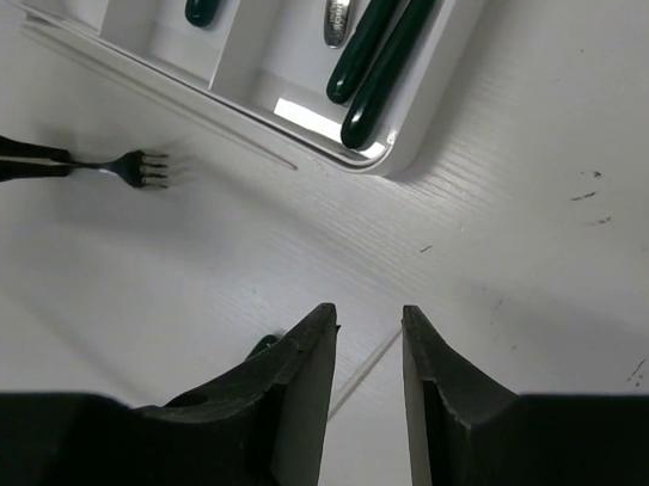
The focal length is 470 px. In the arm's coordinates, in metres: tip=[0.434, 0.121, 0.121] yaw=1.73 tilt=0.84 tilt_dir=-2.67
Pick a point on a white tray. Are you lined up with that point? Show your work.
White tray: pixel (262, 63)
Spot straight below the gripper: (439, 276)
Error right in the image ≈ -0.096 m
Error up in the image ≈ 0.114 m
Image right, in the arm's axes = (cos(yaw), sin(yaw)) = (cos(1.73), sin(1.73)) = (-0.159, 0.987)
Image up, in the arm's axes = (-sin(yaw), cos(yaw)) = (-0.987, -0.159)
Move = error right × image right + error up × image up = -0.096 × (-0.159, 0.987) + 0.114 × (-0.987, -0.159) = (-0.097, -0.113) m
New position = tip + move = (0.434, 0.121) + (-0.097, -0.113) = (0.337, 0.008) m
Distance to move = √((-0.097)² + (-0.113)²) = 0.149 m
Lined up (within 0.02 m)? 0.149 ≥ 0.02, so no
